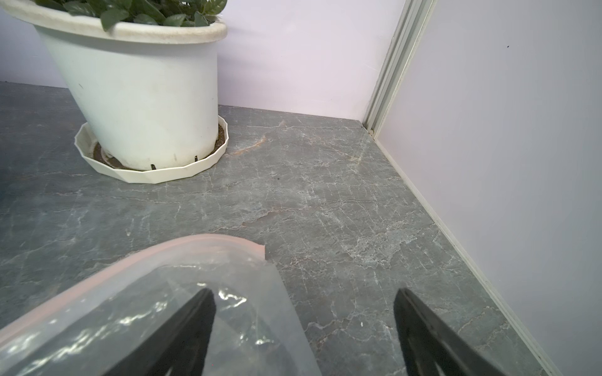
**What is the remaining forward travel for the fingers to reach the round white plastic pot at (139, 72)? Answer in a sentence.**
The forward offset of the round white plastic pot at (139, 72) from the gripper's fingertips along the gripper's pointing direction is 13.2 centimetres.

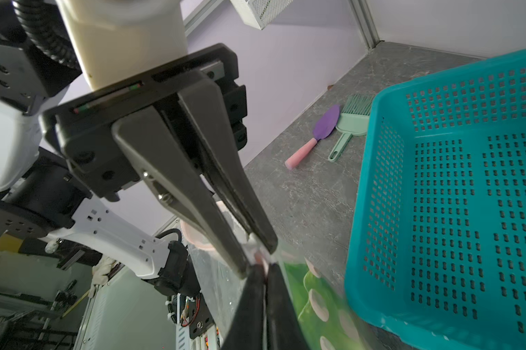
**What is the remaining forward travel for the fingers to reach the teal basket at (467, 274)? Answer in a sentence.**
The forward offset of the teal basket at (467, 274) from the gripper's fingertips along the gripper's pointing direction is 13.6 centimetres.

